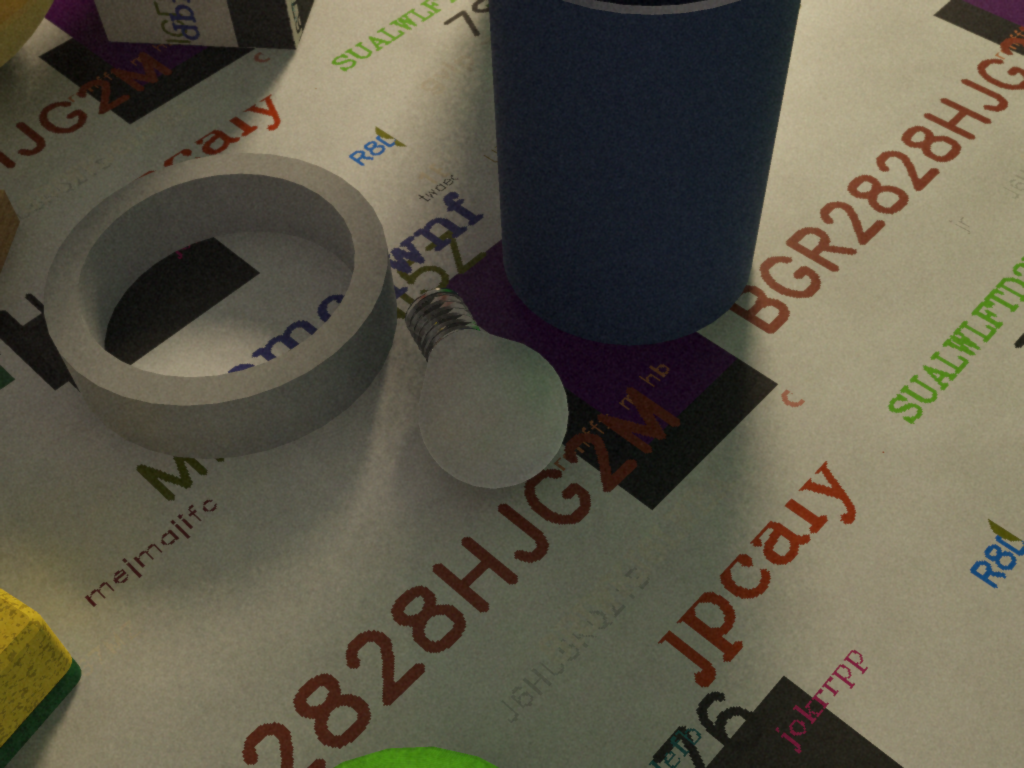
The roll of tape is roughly 9.1cm across.
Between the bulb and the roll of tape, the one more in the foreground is the bulb.
